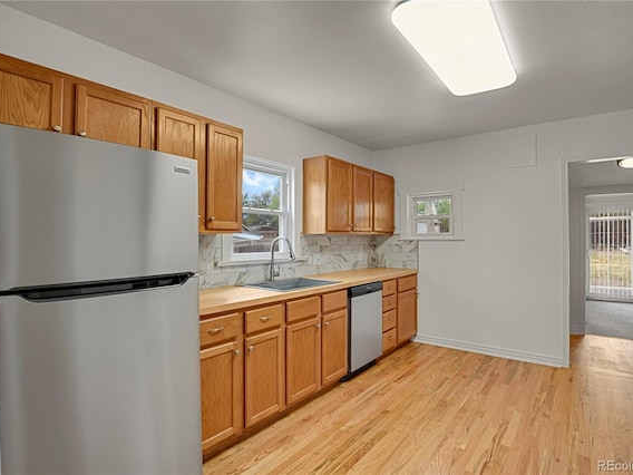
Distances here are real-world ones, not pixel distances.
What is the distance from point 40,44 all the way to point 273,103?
1693 millimetres

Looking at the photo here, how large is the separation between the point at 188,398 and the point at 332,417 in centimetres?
133

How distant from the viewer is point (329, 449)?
2.32 m

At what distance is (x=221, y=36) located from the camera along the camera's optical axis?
2.20m

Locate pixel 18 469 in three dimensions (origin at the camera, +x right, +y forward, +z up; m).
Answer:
(-1.00, 1.24, -0.78)

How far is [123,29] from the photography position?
2136 mm

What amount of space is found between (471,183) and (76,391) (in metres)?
4.22

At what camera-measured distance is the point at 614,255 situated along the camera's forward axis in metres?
7.75

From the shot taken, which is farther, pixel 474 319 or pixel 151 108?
pixel 474 319

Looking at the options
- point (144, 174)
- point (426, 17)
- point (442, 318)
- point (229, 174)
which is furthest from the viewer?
point (442, 318)

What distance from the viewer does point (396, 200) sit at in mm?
4944

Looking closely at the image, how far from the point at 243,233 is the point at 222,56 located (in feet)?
4.76

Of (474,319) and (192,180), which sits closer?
(192,180)

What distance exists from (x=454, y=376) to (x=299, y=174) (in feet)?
8.11

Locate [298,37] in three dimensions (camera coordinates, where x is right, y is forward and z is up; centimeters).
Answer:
(-11, 221, 118)

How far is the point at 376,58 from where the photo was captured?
8.12 ft

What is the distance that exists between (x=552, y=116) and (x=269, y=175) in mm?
2830

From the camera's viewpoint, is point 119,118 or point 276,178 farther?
point 276,178

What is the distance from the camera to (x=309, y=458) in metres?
2.23

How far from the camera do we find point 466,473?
6.88 feet

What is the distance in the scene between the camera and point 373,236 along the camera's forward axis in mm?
5144

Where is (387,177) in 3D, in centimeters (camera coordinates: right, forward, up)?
(89, 476, 76)

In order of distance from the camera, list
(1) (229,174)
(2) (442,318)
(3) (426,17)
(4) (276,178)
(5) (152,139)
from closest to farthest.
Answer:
1. (3) (426,17)
2. (5) (152,139)
3. (1) (229,174)
4. (4) (276,178)
5. (2) (442,318)
